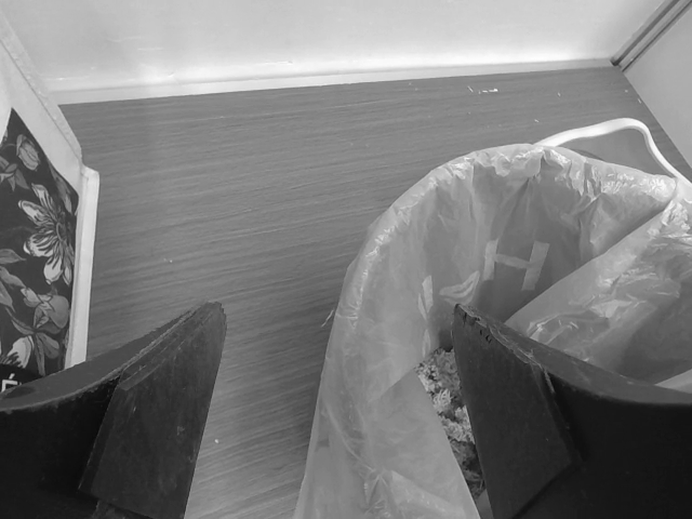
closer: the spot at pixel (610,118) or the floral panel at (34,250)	floral panel at (34,250)
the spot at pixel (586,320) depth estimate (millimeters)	261
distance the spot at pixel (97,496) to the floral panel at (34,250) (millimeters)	321
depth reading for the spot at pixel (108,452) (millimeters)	74
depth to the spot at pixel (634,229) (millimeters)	238
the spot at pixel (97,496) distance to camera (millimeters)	72
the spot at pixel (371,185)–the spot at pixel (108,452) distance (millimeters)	491
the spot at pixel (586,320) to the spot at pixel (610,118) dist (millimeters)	602
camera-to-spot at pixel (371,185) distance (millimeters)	542
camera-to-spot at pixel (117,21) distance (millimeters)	471
